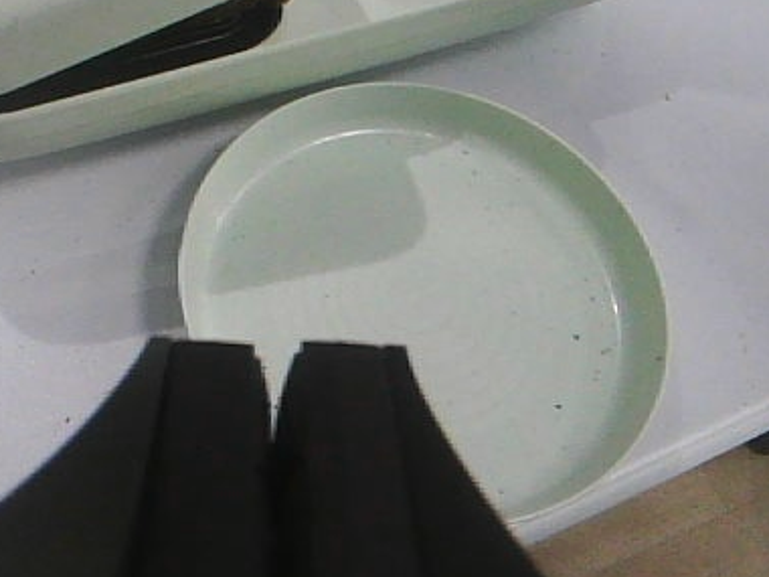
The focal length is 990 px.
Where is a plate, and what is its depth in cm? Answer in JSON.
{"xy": [413, 217], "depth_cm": 40.6}
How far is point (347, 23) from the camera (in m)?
0.388
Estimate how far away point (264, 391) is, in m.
0.105
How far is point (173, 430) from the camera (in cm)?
9.6
